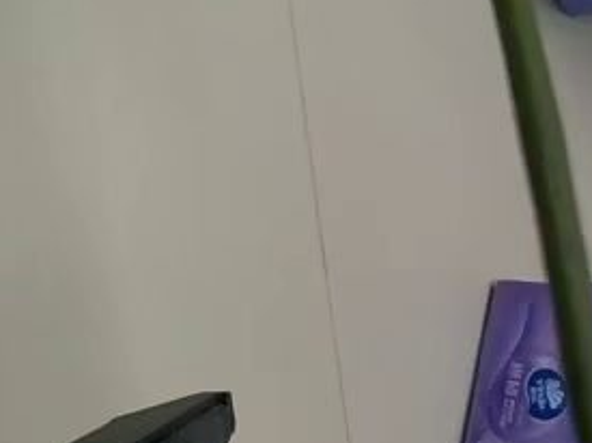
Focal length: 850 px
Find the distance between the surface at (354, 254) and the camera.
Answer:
329 millimeters or so.
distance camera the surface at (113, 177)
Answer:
It's about 238 millimeters away.
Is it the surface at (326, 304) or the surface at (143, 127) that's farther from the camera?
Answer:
The surface at (326, 304) is deeper.
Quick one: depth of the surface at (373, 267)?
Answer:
Estimated at 339 millimeters.
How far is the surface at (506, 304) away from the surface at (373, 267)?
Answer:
roughly 105 millimeters
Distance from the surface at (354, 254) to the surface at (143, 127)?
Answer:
Estimated: 110 millimeters.
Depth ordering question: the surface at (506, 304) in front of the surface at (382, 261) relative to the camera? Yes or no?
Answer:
no
